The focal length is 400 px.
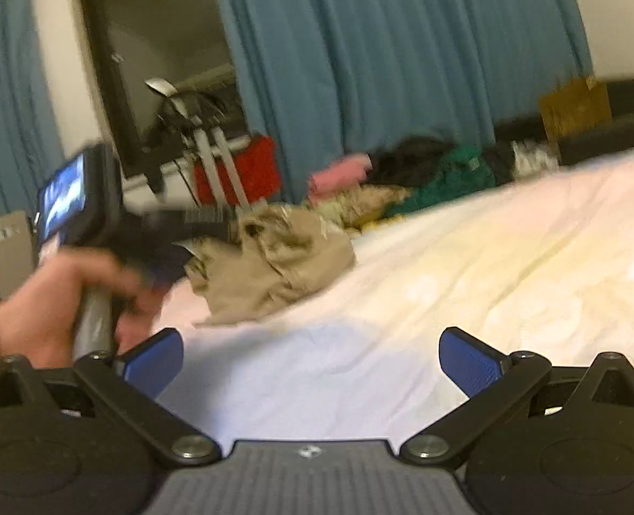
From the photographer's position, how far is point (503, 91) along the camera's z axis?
1.49 m

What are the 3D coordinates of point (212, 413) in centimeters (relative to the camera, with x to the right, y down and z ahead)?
(-9.3, 14.0, 33.0)

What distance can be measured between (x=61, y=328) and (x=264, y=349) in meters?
0.22

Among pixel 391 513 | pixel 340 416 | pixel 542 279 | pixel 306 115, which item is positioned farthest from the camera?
pixel 306 115

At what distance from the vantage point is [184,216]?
0.31m

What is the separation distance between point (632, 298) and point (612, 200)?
0.24m

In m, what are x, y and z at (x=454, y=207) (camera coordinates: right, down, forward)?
(0.235, -0.084, 0.653)

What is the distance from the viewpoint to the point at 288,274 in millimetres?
522

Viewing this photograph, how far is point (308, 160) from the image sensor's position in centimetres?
151.9

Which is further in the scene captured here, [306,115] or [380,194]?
[306,115]

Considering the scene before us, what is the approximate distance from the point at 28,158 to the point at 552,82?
2.49m

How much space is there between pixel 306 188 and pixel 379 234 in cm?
93.3

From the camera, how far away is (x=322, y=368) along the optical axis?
367 millimetres

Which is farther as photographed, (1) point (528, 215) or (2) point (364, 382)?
(1) point (528, 215)

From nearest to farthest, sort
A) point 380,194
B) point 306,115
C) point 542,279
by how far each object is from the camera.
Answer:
1. point 542,279
2. point 380,194
3. point 306,115

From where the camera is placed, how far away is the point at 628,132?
847 mm

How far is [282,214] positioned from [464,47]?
132.9cm

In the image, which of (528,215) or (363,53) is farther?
(363,53)

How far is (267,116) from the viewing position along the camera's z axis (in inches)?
58.31

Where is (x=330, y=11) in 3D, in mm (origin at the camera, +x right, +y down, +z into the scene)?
(58, -972, 1370)

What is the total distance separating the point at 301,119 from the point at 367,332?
4.071 ft

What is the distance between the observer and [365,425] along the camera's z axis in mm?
286

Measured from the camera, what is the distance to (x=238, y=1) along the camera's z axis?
1352mm
